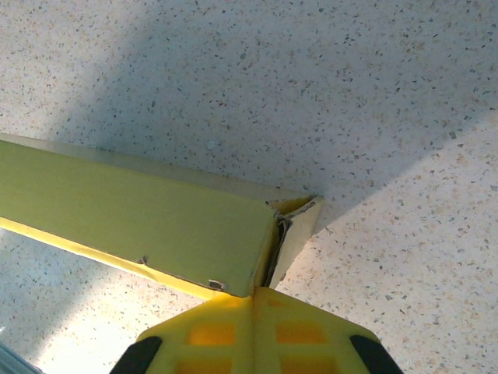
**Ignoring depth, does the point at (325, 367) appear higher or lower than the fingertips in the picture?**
Lower

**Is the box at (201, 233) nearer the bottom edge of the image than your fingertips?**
No

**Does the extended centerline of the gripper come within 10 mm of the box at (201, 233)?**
No

